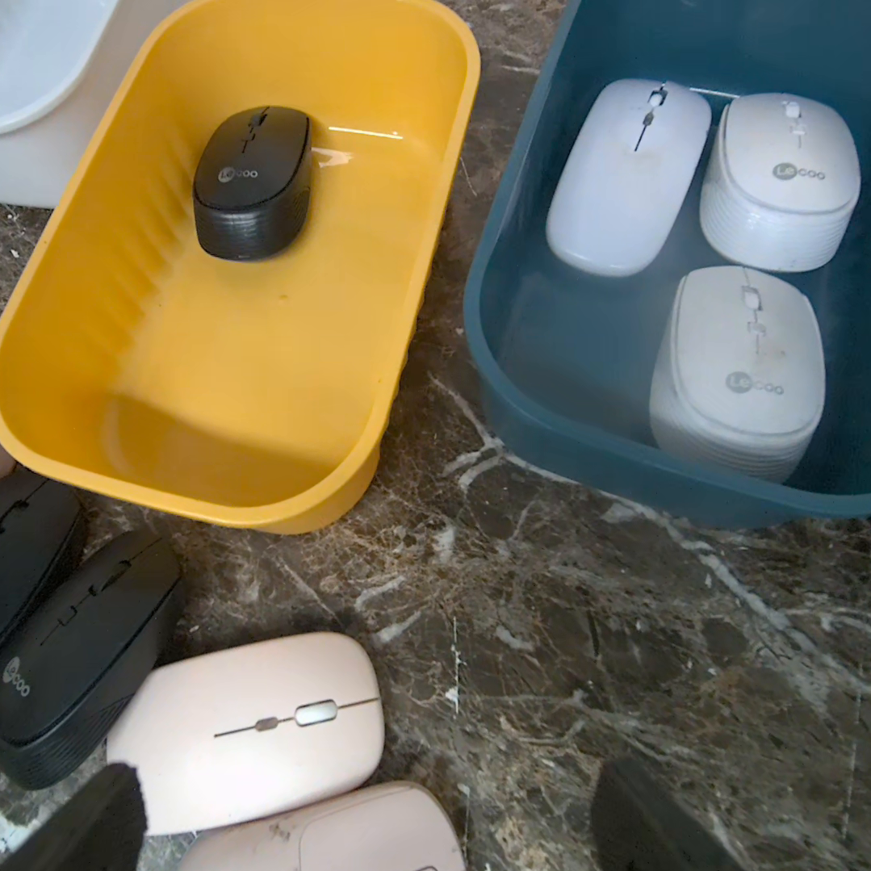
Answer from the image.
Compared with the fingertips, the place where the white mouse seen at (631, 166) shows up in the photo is higher.
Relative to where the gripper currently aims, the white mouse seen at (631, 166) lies 121 millimetres to the right and 97 millimetres up.
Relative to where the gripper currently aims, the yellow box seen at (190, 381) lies 92 millimetres to the left and 7 millimetres up.
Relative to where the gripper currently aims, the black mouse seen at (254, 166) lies 59 millimetres to the left and 98 millimetres up.
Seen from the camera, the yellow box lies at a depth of 275 millimetres.
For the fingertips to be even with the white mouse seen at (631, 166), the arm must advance 226 millimetres.
